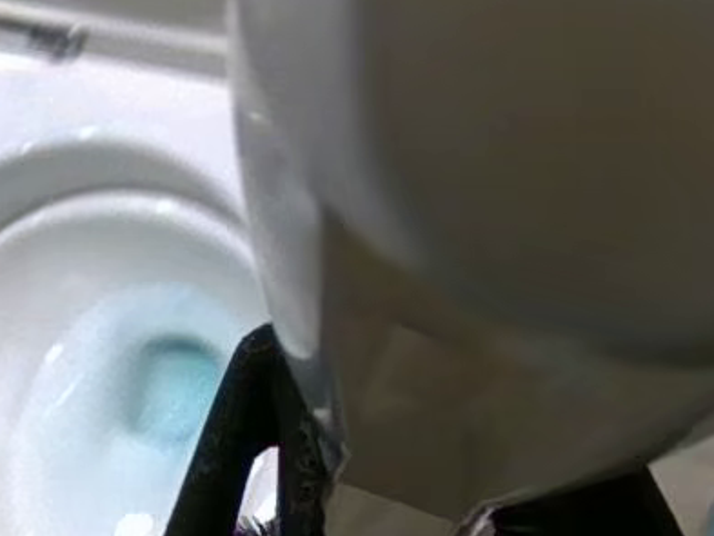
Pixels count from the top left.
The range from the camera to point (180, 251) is 0.807 m.
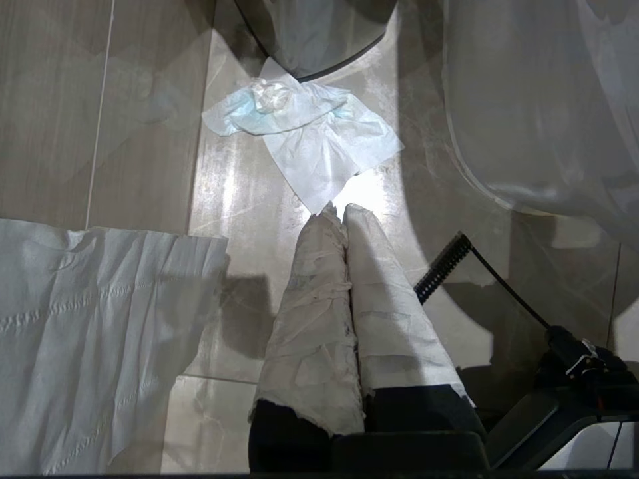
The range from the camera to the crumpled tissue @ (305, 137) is 0.609 m.
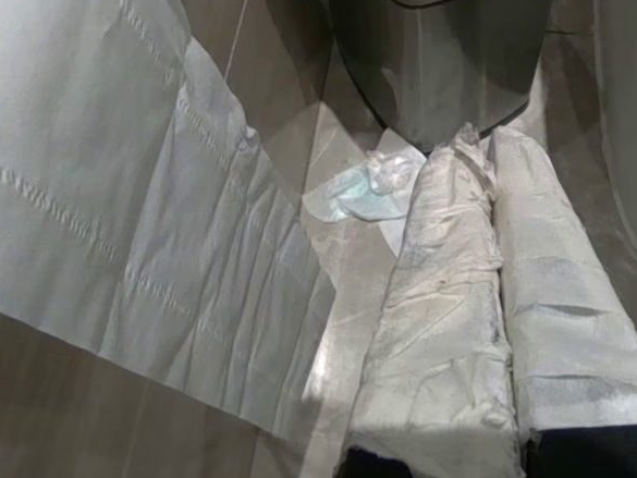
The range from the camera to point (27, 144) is 0.154 m.
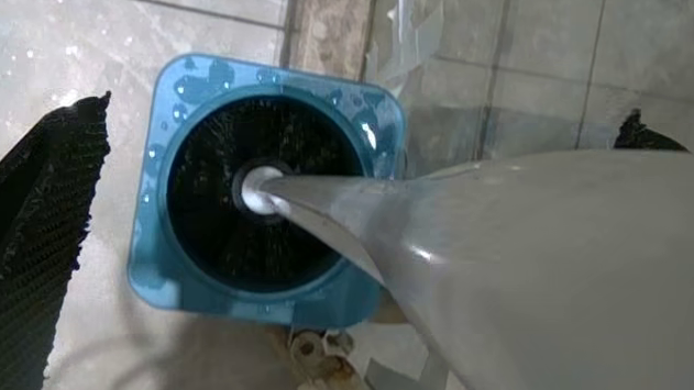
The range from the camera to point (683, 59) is 0.492 m.
